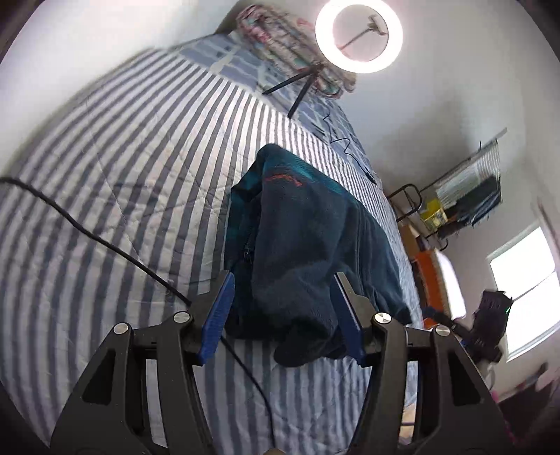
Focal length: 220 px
- how far is the surface at 424,224 from the surface at 267,68 in real life
[A] 5.004 m
[B] 2.629 m
[C] 1.381 m
- B
- Tell me the distance from the camera to the surface at 441,215.
[A] 2.252 m
[B] 1.408 m
- A
- Please verify whether the lens is less than 0.1 m from the surface at 355,378.
[A] Yes
[B] No
- B
- In this photo, does the surface at 267,68 lie less than 0.5 m from the point the shot was taken from?
[A] Yes
[B] No
- B
- From this vantage point, how far off is the surface at 349,142?
[A] 0.501 m
[B] 0.246 m
[C] 0.121 m
[D] 1.020 m
- D
- Depth ordering question: the surface at 274,380 in front of the surface at 424,224 relative to the camera?
[A] Yes
[B] No
- A
- Tell me how far into the scene the surface at 282,228 sits, measured from the camera.
[A] 0.184 m
[B] 0.371 m
[C] 0.092 m
[D] 0.746 m
- A
